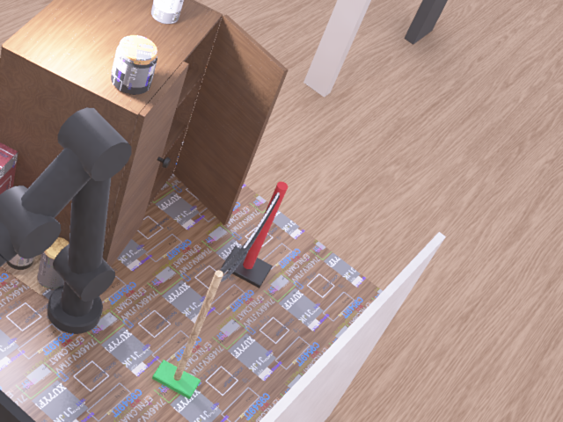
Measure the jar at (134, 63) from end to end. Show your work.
Actual size ≈ 11.7 cm
Edge pixels: (127, 93), (141, 37)
Size in pixels = √((141 − 127)² + (93 − 37)²) = 58 px
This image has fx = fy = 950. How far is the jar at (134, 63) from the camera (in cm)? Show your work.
Distance = focal length × actual size / size in pixels = 950 × 11.7 / 58 = 191.6 cm
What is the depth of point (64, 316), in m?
2.155
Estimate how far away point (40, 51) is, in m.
1.951
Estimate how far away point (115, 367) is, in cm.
214.7
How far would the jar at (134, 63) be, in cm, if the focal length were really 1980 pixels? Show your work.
Distance = focal length × actual size / size in pixels = 1980 × 11.7 / 58 = 399.4 cm
